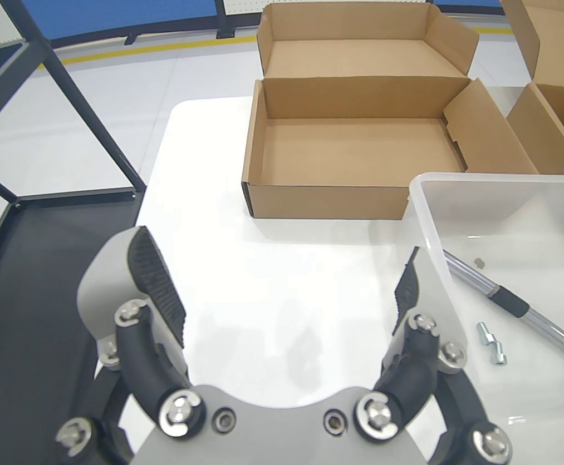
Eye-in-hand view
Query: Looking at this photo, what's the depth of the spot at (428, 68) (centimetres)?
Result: 41.5 centimetres
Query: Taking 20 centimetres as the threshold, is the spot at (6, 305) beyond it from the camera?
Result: yes
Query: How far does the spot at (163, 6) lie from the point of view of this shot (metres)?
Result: 1.443 metres
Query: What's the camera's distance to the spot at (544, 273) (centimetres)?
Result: 30.5 centimetres
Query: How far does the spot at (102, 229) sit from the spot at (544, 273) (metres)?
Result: 0.712 metres
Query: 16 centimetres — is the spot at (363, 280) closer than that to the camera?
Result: no
